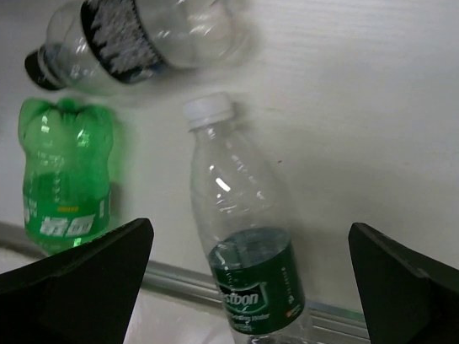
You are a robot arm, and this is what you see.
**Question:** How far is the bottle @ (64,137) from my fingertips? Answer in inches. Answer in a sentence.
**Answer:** The distance separating the bottle @ (64,137) from the fingertips is 6.8 inches.

